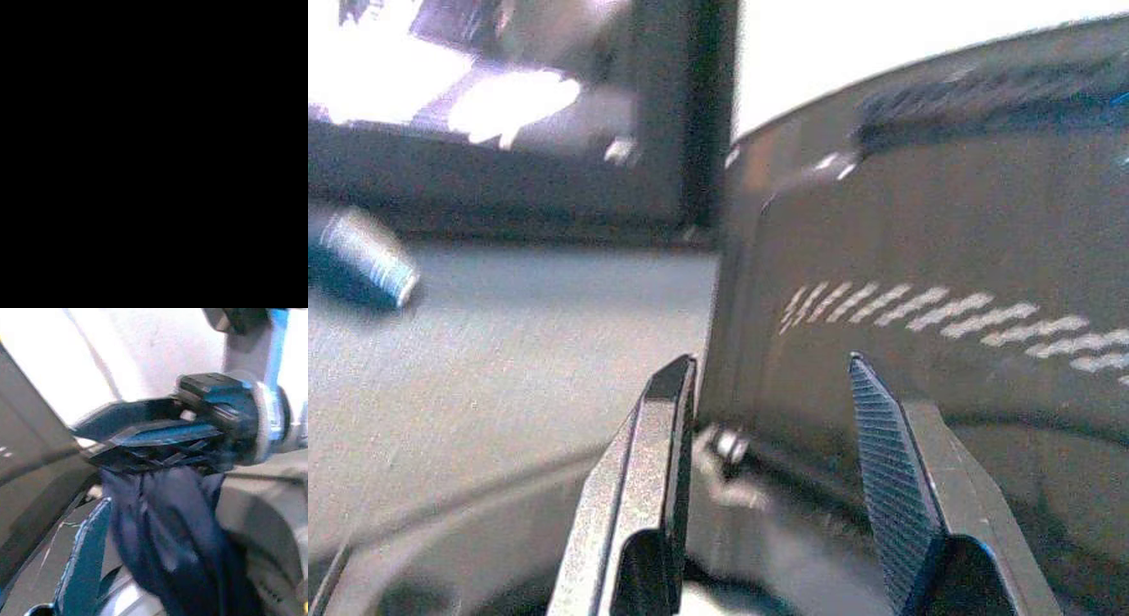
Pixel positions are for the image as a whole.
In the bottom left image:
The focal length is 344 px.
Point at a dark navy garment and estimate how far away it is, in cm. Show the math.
Position in the image: (180, 560)
Endpoints: (139, 585), (239, 550)
Span in the image = √((239 - 139)² + (585 - 550)²) = 106 px
Real span ≈ 13.6 cm
Distance = focal length × real span / span in the image = 344 × 13.6 / 106 = 44.1 cm
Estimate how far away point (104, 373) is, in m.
0.704
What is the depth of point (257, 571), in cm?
39.2
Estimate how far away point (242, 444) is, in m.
0.217
